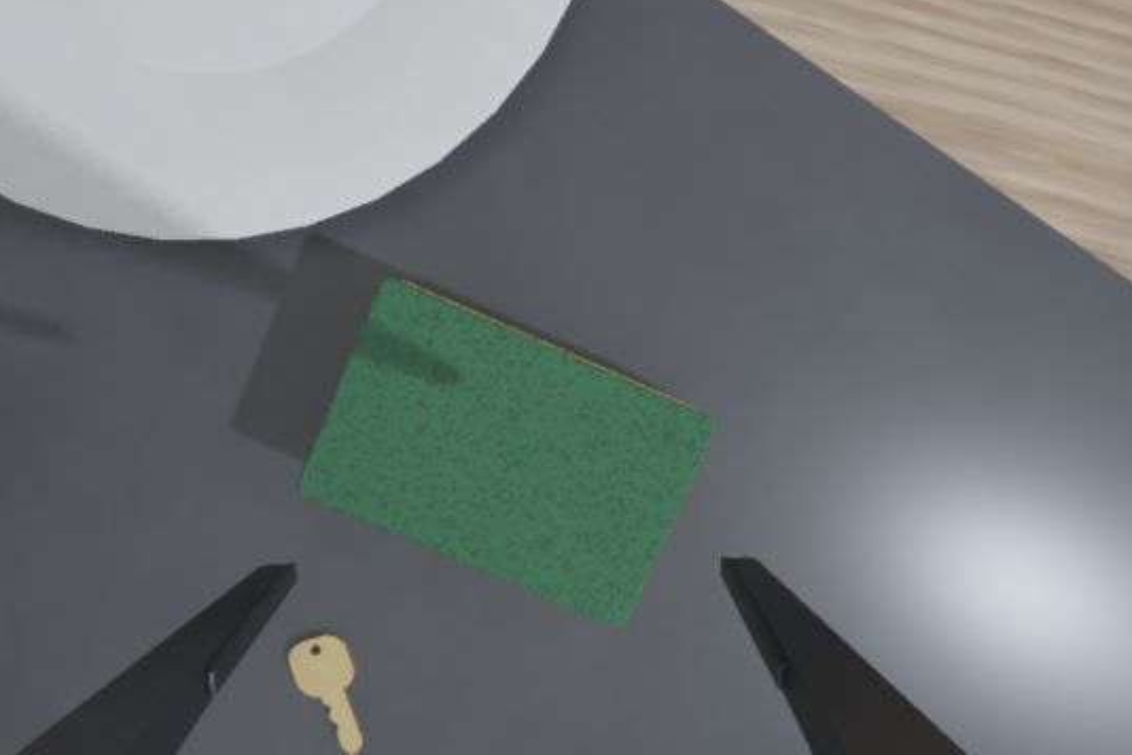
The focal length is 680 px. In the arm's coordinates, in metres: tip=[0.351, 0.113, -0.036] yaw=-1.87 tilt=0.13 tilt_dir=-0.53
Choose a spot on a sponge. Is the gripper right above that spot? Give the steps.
Sponge: pixel (505, 452)
Where the gripper would land: (514, 491)
Gap right in the image ≈ -0.002 m
Gap up in the image ≈ 0.013 m
Image right, in the arm's axes = (cos(yaw), sin(yaw)) = (cos(-1.87), sin(-1.87)) = (-0.295, -0.956)
Image up, in the arm's axes = (-sin(yaw), cos(yaw)) = (0.956, -0.295)
Move = gap right · image right + gap up · image up = -0.002 · (-0.295, -0.956) + 0.013 · (0.956, -0.295) = (0.013, -0.002) m
New position = tip + move = (0.351, 0.113) + (0.013, -0.002) = (0.364, 0.111) m
Distance to move = √(0.013² + (-0.002)²) = 0.013 m
Lined up (within 0.02 m)? 0.013 < 0.02, so yes
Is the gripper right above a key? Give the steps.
Key: pixel (329, 681)
Where the gripper would land: (514, 491)
Gap right in the image ≈ -0.069 m
Gap up in the image ≈ -0.075 m
Image right, in the arm's axes = (cos(yaw), sin(yaw)) = (cos(-1.87), sin(-1.87)) = (-0.295, -0.956)
Image up, in the arm's axes = (-sin(yaw), cos(yaw)) = (0.956, -0.295)
Move = gap right · image right + gap up · image up = -0.069 · (-0.295, -0.956) + (-0.075) · (0.956, -0.295) = (-0.051, 0.088) m
New position = tip + move = (0.351, 0.113) + (-0.051, 0.088) = (0.300, 0.201) m
Distance to move = √((-0.051)² + 0.088²) = 0.102 m
Lined up (within 0.02 m)? 0.102 ≥ 0.02, so no
